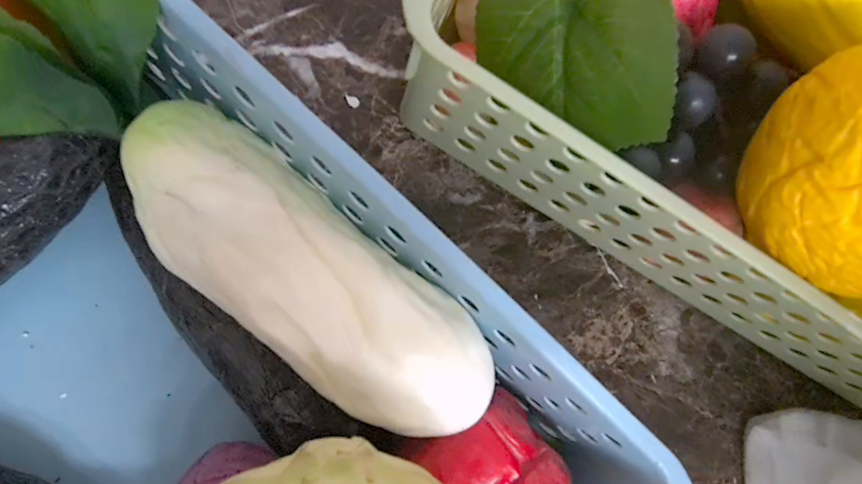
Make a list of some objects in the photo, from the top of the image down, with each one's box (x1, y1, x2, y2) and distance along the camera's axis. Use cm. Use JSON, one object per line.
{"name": "white eggplant", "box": [121, 101, 495, 437], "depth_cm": 17.4}
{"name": "black cucumber", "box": [106, 164, 389, 455], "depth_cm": 20.1}

